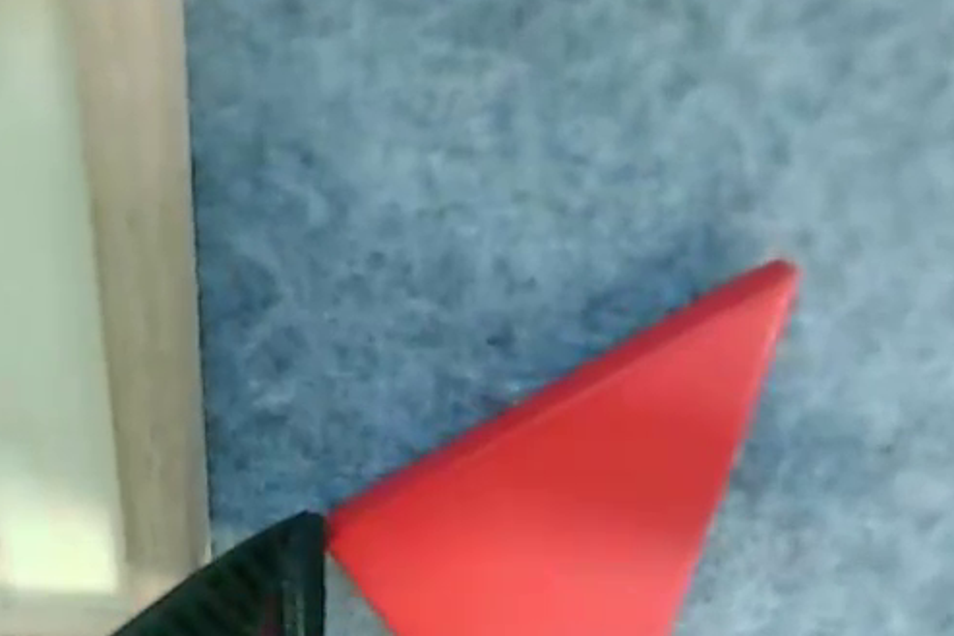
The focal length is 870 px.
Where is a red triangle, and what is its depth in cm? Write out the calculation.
Pixel: (527, 555)
Edge pixels: (425, 458), (696, 558)
Span in the image = sqrt((696 - 425)**2 + (558 - 458)**2) = 289 px
True span ~ 3.6 cm
Distance from the camera = focal length * true span / span in the image = 870 * 3.6 / 289 = 10.8 cm
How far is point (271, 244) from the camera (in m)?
0.110
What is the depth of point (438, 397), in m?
0.117
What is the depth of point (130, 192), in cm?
9.9
